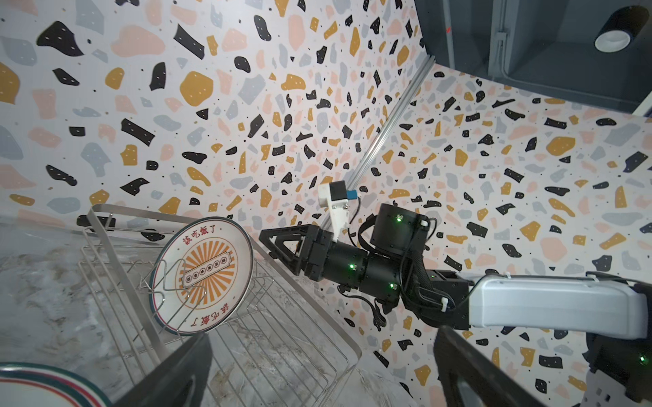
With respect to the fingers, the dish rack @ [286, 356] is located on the left.
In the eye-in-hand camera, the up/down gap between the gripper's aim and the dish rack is 37 cm down.
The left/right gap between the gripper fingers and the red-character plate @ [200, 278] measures 20 cm left.
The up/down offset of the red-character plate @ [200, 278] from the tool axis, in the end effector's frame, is 17 cm down.
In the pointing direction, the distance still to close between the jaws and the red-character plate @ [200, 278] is 23 cm.
